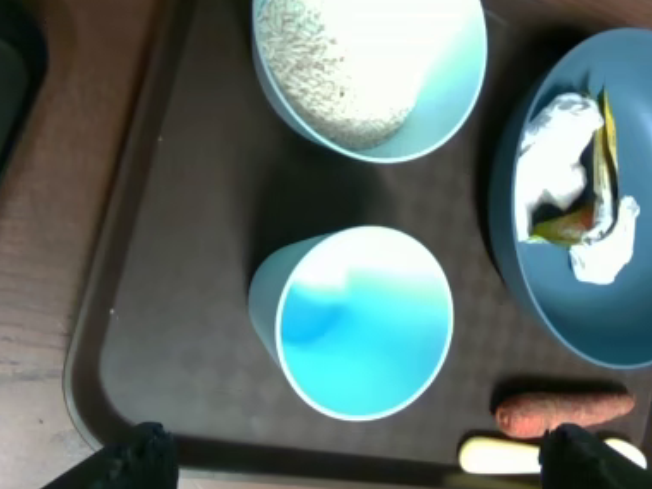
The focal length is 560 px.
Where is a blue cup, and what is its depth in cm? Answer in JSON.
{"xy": [349, 292], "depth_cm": 29.5}
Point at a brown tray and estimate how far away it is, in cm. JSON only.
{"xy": [232, 189], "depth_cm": 27.6}
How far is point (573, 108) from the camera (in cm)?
32.6
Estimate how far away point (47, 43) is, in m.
0.218
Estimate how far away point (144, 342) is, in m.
0.262
